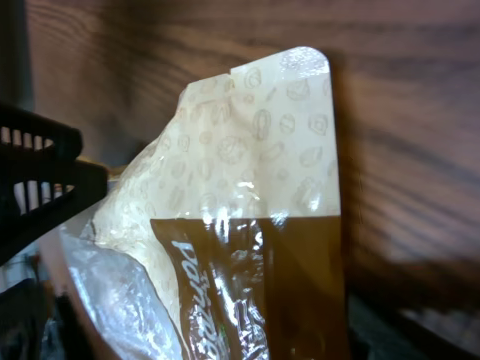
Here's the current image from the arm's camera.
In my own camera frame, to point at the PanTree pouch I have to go up.
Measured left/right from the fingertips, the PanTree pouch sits 0.7 centimeters to the right.
